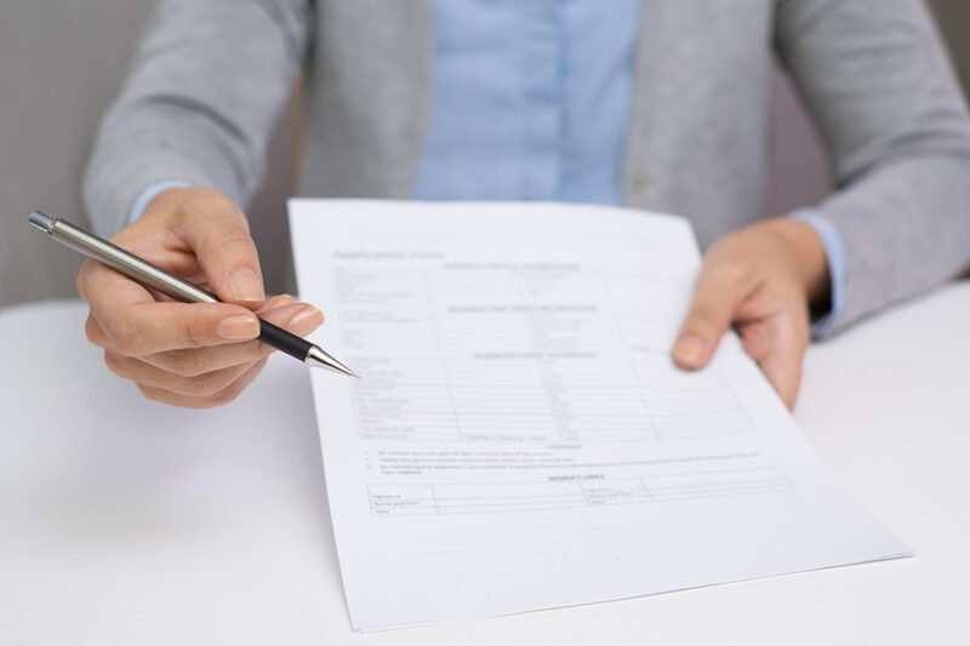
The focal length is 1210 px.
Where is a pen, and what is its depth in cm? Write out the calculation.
Position in the image: (176, 286)
Endpoints: (30, 216), (355, 376)
Size in the image = √((355 - 30)² + (376 - 216)²) = 362 px
True size ≈ 12.5 cm
Depth = focal length × true size / size in the image = 1210 × 12.5 / 362 = 41.8 cm
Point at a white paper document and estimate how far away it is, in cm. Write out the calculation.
Position in the image: (542, 418)
Endpoints: (300, 292), (901, 554)
Size in the image = √((901 - 300)² + (554 - 292)²) = 656 px
True size ≈ 25.8 cm
Depth = focal length × true size / size in the image = 1210 × 25.8 / 656 = 47.6 cm
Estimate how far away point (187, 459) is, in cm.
47.4
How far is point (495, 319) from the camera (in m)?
0.515
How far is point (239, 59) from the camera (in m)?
0.697
